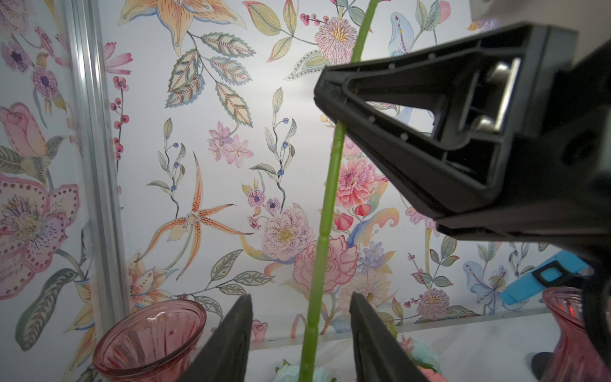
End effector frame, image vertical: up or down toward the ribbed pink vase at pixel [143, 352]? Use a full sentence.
In image space, the end effector points at the ribbed pink vase at pixel [143, 352] after moving down.
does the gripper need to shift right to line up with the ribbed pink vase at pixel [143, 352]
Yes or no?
No.
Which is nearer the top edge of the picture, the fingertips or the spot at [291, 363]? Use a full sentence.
The fingertips are nearer the top of the picture than the spot at [291, 363].
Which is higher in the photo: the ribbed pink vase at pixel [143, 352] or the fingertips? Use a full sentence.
In the photo, the fingertips appear higher than the ribbed pink vase at pixel [143, 352].
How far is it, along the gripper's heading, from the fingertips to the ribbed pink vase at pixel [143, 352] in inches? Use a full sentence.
Depth-wise, along the approach, the ribbed pink vase at pixel [143, 352] lies in front of the fingers by 2.9 inches.
